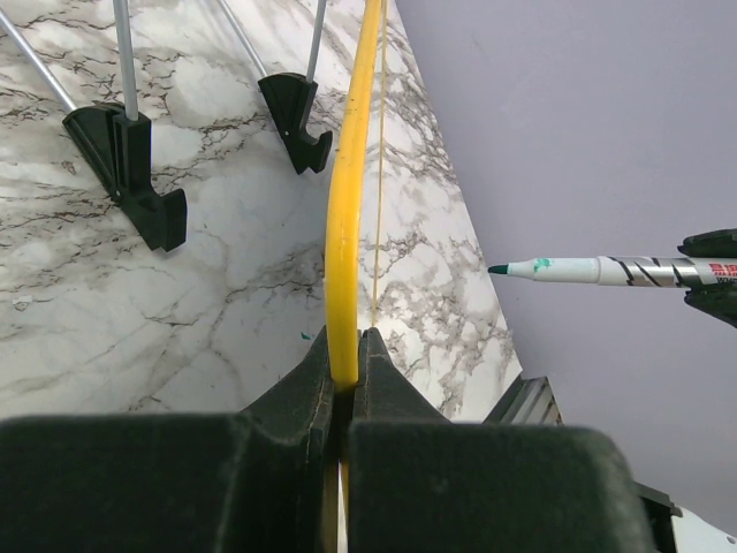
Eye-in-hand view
### Order the point at (x=323, y=157) and the point at (x=712, y=295) by distance to the camera: which is closest?
(1) the point at (x=323, y=157) (2) the point at (x=712, y=295)
2

### Hey, which is nearer the camera, the point at (x=346, y=275) or the point at (x=240, y=346)?
(1) the point at (x=346, y=275) (2) the point at (x=240, y=346)
1

### Distance of the point at (x=325, y=81) from the lens?
(1) 24.1 centimeters (2) 41.6 centimeters
2

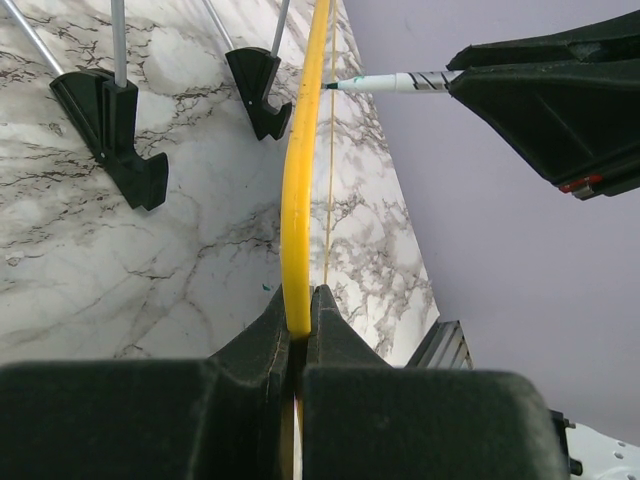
### Order the point at (x=32, y=280) and the point at (x=542, y=203) by distance to the camera: which is closest?
(1) the point at (x=542, y=203) (2) the point at (x=32, y=280)
2

### Hey, which is nearer the camera, the point at (x=338, y=145) or the point at (x=404, y=435)?
(1) the point at (x=338, y=145) (2) the point at (x=404, y=435)
2

### Distance of the point at (x=178, y=287) from the lens?
(1) 22.9 centimeters (2) 14.6 centimeters (3) 9.3 centimeters (4) 36.0 centimeters
1

